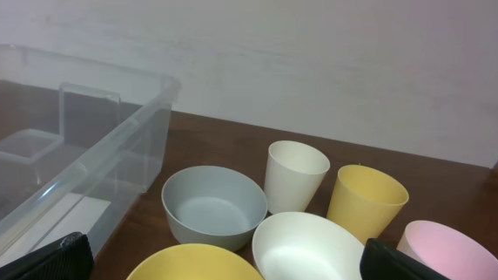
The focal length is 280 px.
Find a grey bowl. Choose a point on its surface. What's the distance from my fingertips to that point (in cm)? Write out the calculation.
Where the fingertips would meet: at (221, 259), depth ~ 9.5 cm
Grey bowl: at (213, 199), depth ~ 38.0 cm
Ahead = object depth - fingertip depth = 38.0 - 9.5 = 28.5 cm
Right of the fingertips ~ -1.1 cm
Down from the fingertips ~ 2.3 cm
Distance = sqrt(ahead**2 + right**2 + down**2) = sqrt(28.5**2 + (-1.1)**2 + 2.3**2) = 28.6 cm
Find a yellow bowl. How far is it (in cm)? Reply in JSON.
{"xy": [194, 279], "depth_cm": 26.2}
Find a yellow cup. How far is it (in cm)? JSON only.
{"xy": [359, 212], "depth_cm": 30.3}
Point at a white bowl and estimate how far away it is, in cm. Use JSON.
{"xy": [306, 249], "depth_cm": 31.9}
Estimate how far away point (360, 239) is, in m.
0.325
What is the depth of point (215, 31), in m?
0.534
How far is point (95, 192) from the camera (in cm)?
23.2
